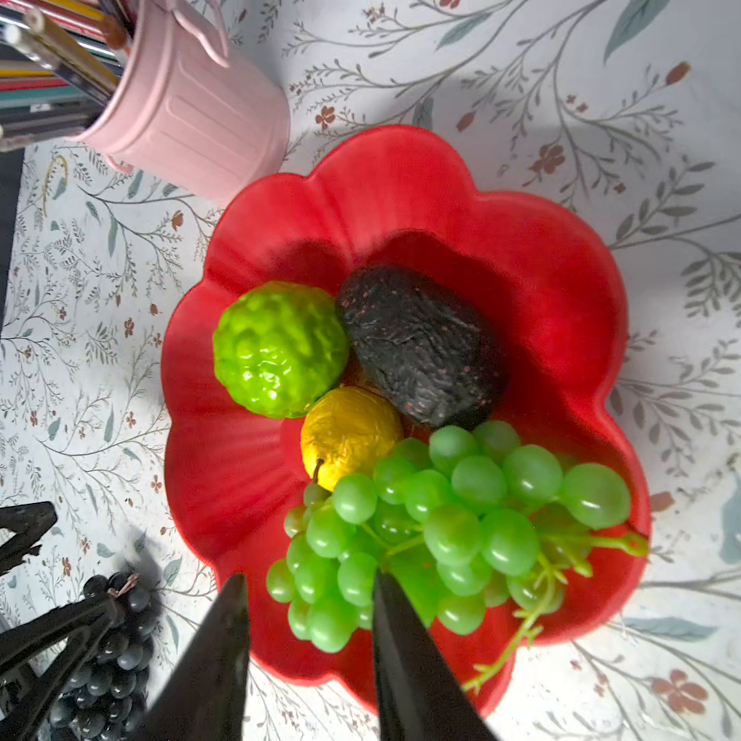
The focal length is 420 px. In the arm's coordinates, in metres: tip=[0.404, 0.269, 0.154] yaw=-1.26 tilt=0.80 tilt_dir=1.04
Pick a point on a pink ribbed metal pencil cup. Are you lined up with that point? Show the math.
Pink ribbed metal pencil cup: pixel (191, 128)
Where the gripper would land if lowered vertically: (416, 524)
Error right in the picture ≈ -0.123 m
Error up in the picture ≈ 0.184 m
Picture right, in the arm's axes = (cos(yaw), sin(yaw)) = (cos(-1.26), sin(-1.26)) = (0.306, -0.952)
Picture up, in the arm's axes = (-sin(yaw), cos(yaw)) = (0.952, 0.306)
Move = error right · picture right + error up · picture up = -0.123 · (0.306, -0.952) + 0.184 · (0.952, 0.306) = (0.138, 0.173) m
Goal = tip + move = (0.404, 0.269) + (0.138, 0.173) = (0.542, 0.442) m
Length of the move = √(0.138² + 0.173²) = 0.221 m
Lined up (within 0.02 m)? 0.221 ≥ 0.02, so no
